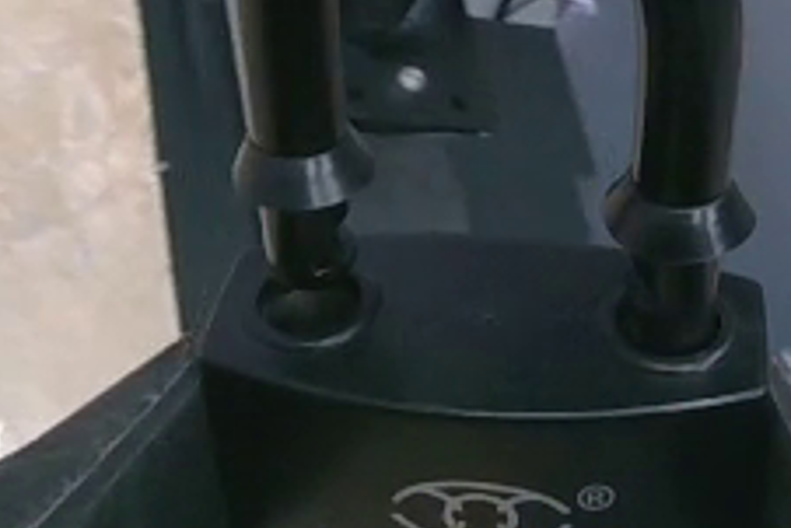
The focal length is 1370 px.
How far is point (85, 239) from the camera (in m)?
0.39
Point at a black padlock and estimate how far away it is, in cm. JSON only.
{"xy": [491, 449], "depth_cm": 12.0}
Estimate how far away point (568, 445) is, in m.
0.12
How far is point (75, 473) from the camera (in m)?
0.10
